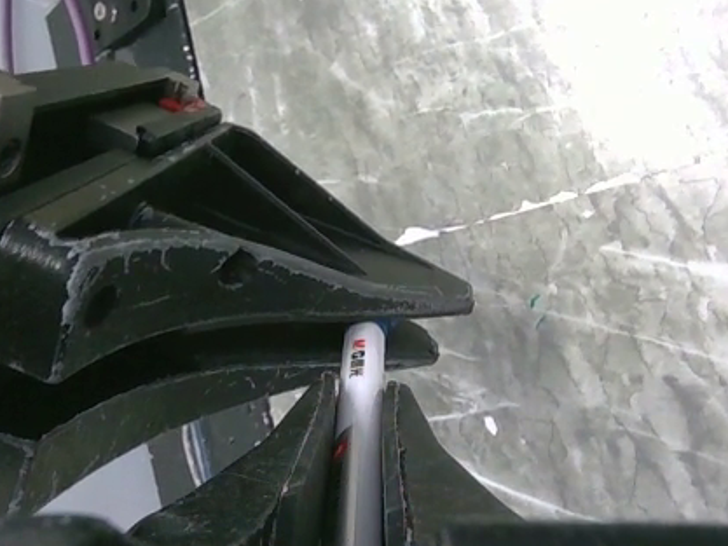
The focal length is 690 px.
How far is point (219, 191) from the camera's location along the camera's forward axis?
0.16 metres

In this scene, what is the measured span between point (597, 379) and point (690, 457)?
42 millimetres

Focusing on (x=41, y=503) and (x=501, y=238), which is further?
(x=501, y=238)

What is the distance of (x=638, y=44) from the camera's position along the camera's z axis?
9.30 inches

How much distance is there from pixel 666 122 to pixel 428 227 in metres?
0.10

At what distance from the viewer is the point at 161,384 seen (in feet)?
0.43

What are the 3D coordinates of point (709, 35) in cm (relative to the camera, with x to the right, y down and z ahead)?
(11.2, -7.7, 22.2)

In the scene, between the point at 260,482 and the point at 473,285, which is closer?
the point at 260,482

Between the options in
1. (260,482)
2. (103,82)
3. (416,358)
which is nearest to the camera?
(260,482)

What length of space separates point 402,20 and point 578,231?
0.12 m

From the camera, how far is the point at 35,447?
0.356 feet

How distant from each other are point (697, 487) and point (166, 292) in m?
0.20

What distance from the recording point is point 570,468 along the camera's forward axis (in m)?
0.27

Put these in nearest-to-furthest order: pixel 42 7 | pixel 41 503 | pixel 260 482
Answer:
1. pixel 260 482
2. pixel 41 503
3. pixel 42 7

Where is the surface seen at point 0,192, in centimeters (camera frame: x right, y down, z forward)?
(-5.4, -1.2, 10.4)

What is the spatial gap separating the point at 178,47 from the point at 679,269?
28.7 centimetres

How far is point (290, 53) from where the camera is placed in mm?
337

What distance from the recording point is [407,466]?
0.318 ft

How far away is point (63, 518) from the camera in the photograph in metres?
0.04

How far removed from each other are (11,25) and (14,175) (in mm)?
457

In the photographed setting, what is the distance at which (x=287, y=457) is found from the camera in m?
0.10

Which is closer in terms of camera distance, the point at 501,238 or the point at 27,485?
the point at 27,485

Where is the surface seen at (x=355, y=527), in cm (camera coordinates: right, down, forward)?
(-0.1, 3.9, 10.2)
